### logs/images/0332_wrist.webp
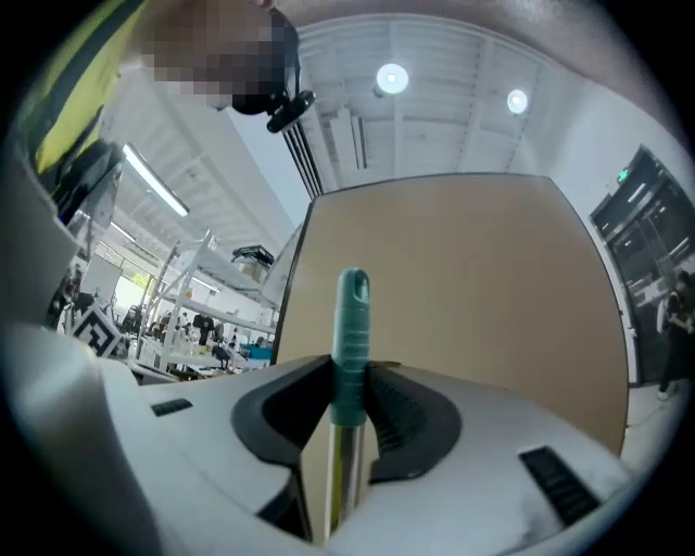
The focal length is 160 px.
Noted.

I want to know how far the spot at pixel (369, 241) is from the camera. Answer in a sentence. The distance from the camera to the spot at pixel (369, 241) is 15.6 in.
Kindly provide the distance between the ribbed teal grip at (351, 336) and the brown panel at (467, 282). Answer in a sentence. The straight-line distance between the ribbed teal grip at (351, 336) and the brown panel at (467, 282) is 11.8 in.
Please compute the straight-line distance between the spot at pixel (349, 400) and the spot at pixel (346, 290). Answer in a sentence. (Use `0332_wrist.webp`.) Taking depth into account, the spot at pixel (349, 400) and the spot at pixel (346, 290) are 2.8 in apart.
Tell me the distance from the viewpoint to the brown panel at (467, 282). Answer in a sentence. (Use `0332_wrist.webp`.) The distance between the lens and the brown panel at (467, 282) is 11.0 in.
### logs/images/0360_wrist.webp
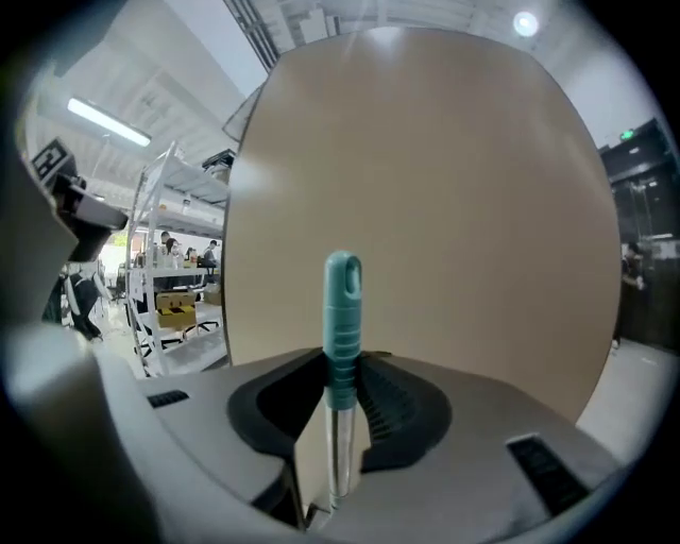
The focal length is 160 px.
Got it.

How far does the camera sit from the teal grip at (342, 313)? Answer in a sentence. The teal grip at (342, 313) is at a depth of 3.7 in.
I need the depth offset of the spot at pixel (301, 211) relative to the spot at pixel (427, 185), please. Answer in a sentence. The extra depth of the spot at pixel (301, 211) over the spot at pixel (427, 185) is 1.7 in.
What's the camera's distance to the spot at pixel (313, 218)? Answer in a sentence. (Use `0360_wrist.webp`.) By my estimate, the spot at pixel (313, 218) is 8.2 in from the camera.
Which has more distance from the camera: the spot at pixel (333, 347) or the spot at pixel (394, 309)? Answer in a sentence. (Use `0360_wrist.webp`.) Between the spot at pixel (394, 309) and the spot at pixel (333, 347), the object deeper in the scene is the spot at pixel (394, 309).
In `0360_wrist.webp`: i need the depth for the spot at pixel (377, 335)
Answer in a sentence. The camera sees the spot at pixel (377, 335) at a depth of 7.2 in.
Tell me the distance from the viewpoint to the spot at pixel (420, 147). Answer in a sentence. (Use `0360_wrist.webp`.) The spot at pixel (420, 147) sits 6.7 in from the camera.
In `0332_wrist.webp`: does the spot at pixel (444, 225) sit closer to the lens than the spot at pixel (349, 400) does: nope
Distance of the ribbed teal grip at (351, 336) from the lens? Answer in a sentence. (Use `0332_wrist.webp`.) Along the camera's viewing axis, the ribbed teal grip at (351, 336) is 3.7 in out.
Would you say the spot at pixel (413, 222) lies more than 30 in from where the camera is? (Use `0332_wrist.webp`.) nope
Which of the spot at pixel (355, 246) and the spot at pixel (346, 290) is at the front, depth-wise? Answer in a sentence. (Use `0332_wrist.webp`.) Checking the spot at pixel (355, 246) against the spot at pixel (346, 290), the one with less depth is the spot at pixel (346, 290).
